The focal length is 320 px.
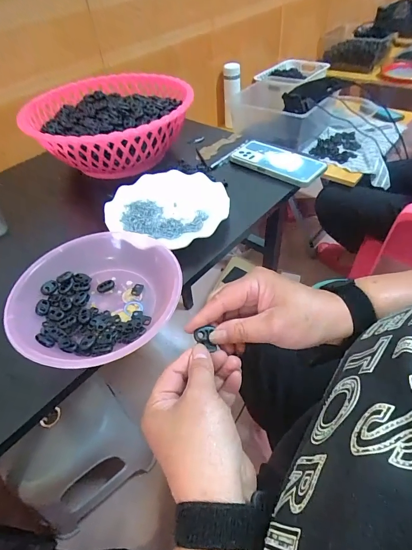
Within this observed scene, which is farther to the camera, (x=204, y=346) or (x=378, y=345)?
(x=204, y=346)

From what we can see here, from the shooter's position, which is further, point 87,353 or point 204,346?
point 87,353

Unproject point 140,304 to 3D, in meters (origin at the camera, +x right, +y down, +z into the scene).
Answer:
(-0.079, 0.036, 0.392)

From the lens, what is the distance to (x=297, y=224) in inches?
55.35

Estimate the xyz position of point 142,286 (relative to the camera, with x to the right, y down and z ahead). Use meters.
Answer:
(-0.080, 0.014, 0.411)

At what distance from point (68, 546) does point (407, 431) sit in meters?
0.928

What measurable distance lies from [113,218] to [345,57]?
159.2 centimetres

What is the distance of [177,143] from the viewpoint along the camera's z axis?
0.672 m

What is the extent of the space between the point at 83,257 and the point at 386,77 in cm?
165.7

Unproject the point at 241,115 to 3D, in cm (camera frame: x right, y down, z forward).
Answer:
(11.1, -50.6, 103.0)

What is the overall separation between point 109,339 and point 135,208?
231 millimetres

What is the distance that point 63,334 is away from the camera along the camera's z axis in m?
0.360

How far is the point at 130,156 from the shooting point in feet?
1.738

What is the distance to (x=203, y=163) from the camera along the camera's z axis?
59.6 centimetres

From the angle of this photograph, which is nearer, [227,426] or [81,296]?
[227,426]

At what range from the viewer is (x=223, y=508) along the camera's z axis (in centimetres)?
19.3

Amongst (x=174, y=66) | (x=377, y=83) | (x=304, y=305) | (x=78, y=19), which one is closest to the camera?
(x=304, y=305)

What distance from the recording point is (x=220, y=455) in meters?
0.208

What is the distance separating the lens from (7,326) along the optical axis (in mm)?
338

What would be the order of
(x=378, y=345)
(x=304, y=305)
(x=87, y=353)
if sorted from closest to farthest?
(x=378, y=345), (x=304, y=305), (x=87, y=353)

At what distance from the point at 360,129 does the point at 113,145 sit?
3.099 ft

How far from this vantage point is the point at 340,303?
0.287 metres

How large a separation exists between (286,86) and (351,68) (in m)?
0.610
